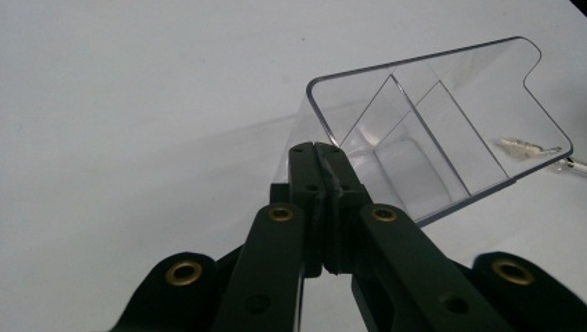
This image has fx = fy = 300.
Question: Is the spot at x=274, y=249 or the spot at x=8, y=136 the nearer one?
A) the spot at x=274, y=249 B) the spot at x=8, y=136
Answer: A)

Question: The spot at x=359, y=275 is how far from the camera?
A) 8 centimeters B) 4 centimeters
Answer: A)

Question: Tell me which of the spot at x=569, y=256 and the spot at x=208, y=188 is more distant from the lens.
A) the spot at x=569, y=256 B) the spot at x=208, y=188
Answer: A)

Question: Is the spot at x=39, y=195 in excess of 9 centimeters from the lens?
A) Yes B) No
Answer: A)

